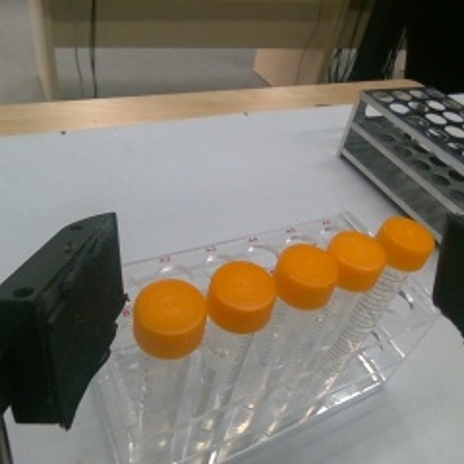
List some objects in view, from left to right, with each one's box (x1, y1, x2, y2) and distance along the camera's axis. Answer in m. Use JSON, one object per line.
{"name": "clear plastic tube rack", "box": [91, 213, 439, 464], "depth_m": 0.197}
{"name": "orange-capped test tube", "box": [133, 278, 207, 462], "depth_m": 0.115}

